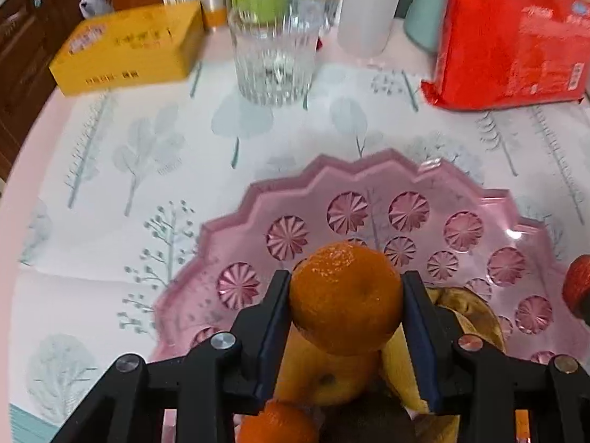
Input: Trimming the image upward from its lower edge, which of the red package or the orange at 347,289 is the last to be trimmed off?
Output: the red package
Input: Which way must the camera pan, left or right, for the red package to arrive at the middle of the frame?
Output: right
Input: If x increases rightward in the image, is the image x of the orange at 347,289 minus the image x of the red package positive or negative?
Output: negative
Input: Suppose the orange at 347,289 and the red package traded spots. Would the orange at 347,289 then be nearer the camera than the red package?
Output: no
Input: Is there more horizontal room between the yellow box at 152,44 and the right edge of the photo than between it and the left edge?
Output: yes
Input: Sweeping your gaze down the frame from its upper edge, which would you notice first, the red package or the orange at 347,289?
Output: the red package
